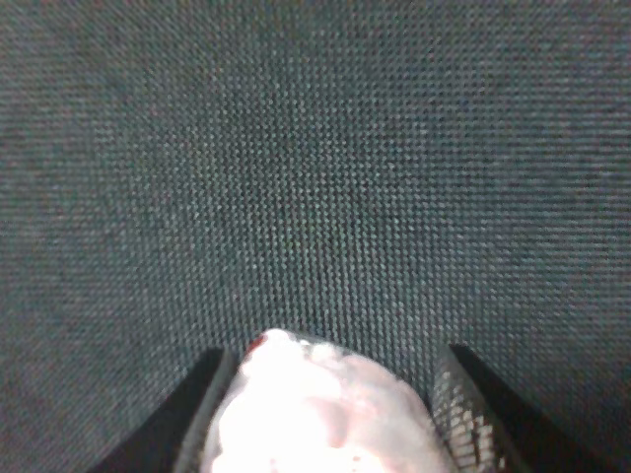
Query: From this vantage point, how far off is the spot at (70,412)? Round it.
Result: 15 cm
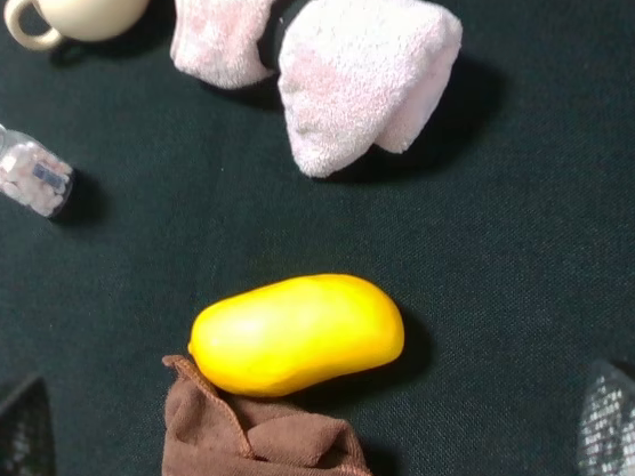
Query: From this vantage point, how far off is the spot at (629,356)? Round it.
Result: 38 cm
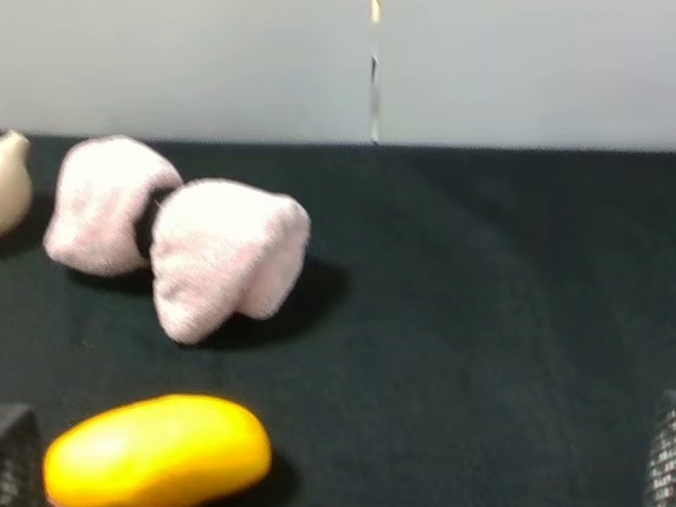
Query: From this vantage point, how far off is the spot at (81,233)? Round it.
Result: 56 cm
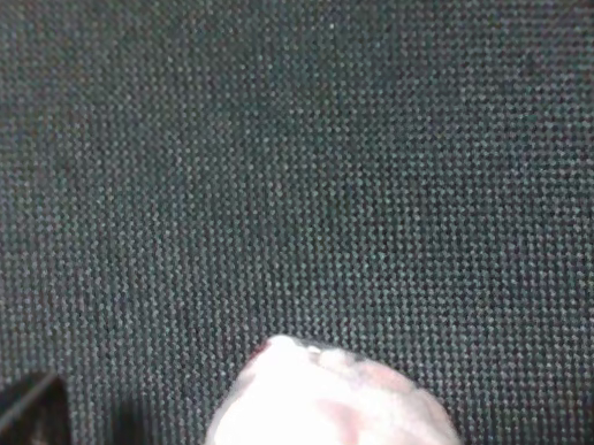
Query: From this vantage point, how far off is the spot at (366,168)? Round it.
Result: 14 cm
